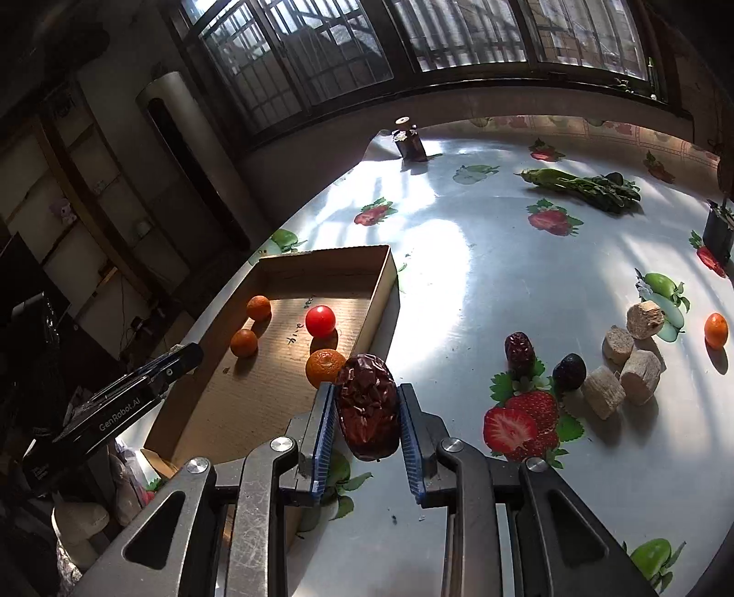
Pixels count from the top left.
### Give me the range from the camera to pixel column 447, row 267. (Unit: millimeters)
286

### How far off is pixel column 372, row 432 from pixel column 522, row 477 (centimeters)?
5.6

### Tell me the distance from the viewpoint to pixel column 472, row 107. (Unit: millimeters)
877

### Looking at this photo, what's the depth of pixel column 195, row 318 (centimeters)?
155.8

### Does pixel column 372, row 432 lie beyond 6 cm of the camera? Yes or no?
Yes

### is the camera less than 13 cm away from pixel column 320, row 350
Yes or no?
No

